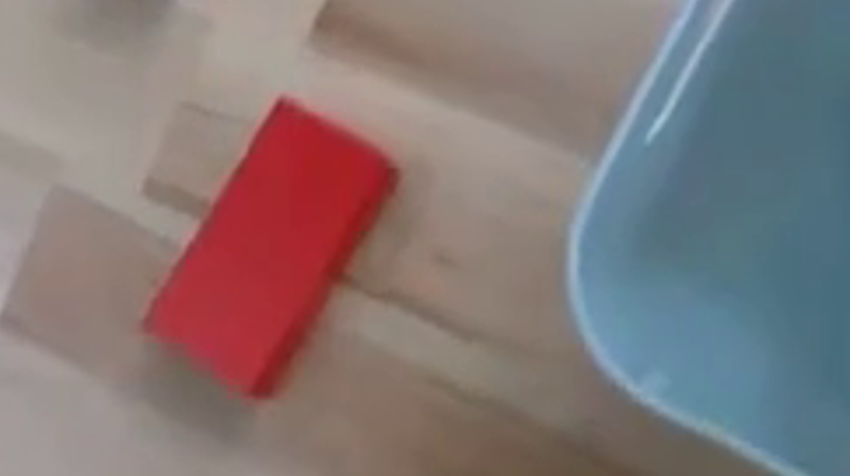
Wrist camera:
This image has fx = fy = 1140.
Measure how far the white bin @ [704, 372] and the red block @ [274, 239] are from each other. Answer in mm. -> 97 mm
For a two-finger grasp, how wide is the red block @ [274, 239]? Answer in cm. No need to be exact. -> 3 cm
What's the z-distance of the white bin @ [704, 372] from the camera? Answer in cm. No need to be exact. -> 24 cm
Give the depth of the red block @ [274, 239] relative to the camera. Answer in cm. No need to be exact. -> 25 cm
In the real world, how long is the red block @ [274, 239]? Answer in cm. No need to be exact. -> 6 cm
